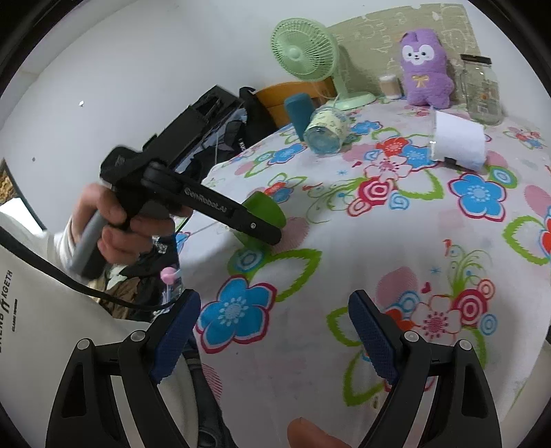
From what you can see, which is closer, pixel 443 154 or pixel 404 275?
pixel 404 275

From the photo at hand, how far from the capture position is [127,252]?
15.5 centimetres

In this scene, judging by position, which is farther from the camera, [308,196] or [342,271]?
[308,196]

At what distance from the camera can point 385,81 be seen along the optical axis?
0.425 meters

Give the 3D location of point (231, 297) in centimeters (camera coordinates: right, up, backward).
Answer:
(-4.4, -6.4, -20.8)

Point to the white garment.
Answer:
(31, 310)

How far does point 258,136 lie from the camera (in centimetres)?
109.7

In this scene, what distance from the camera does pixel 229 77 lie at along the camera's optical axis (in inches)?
41.74

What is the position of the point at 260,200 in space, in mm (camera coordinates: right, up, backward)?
(-15, 37, -222)

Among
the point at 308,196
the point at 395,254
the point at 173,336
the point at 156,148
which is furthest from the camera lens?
the point at 308,196

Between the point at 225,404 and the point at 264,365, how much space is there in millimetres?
48

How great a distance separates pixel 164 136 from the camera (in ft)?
0.431

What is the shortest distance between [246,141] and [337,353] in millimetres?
1166

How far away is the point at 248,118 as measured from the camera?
3.397ft

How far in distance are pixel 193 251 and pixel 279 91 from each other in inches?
37.41

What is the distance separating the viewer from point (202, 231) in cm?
34.2

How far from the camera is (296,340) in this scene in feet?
0.483

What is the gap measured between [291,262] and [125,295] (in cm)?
93.8
